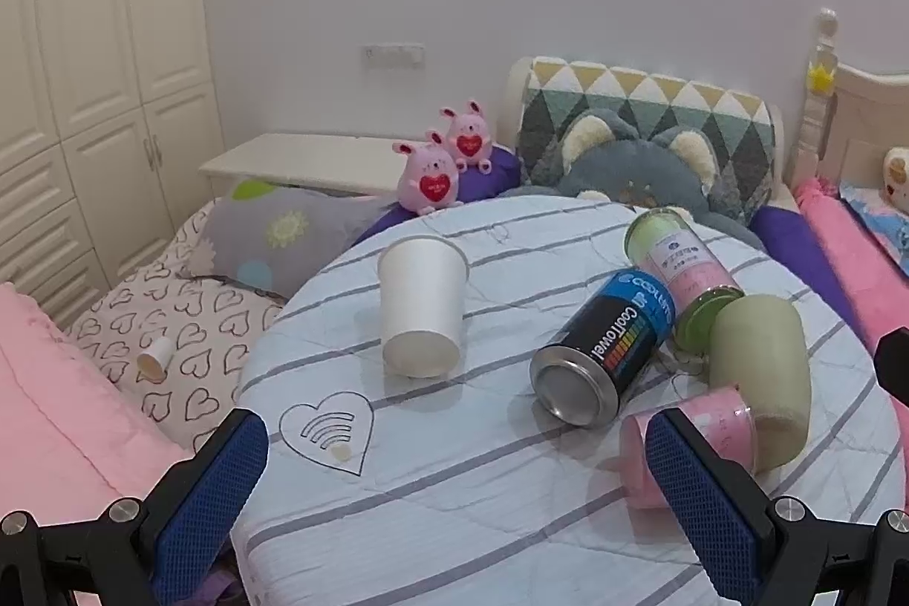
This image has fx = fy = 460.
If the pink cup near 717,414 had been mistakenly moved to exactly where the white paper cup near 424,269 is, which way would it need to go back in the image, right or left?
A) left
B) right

B)

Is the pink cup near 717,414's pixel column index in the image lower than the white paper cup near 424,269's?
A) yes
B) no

B)

